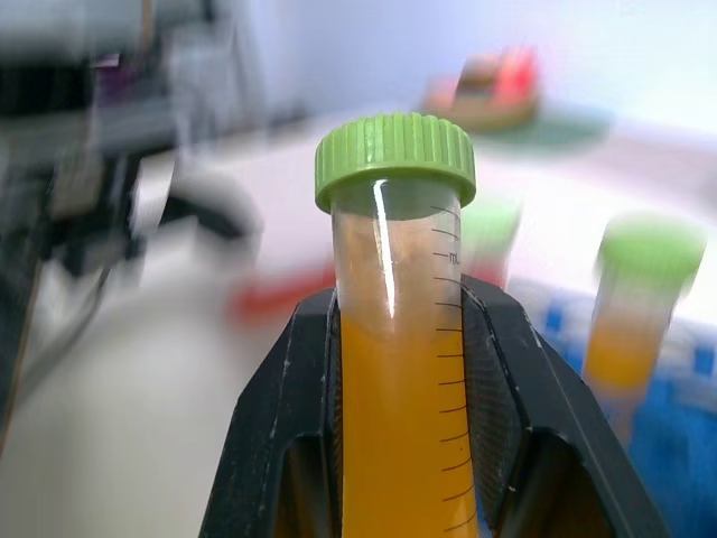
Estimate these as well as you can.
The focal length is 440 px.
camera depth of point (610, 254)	0.165 m
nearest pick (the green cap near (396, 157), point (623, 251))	the green cap near (396, 157)
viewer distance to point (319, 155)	0.089 m
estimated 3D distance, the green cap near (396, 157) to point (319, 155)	0.018 m
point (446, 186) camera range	0.086 m
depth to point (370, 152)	0.080 m
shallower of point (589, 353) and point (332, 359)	point (332, 359)
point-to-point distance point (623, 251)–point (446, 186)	0.115 m
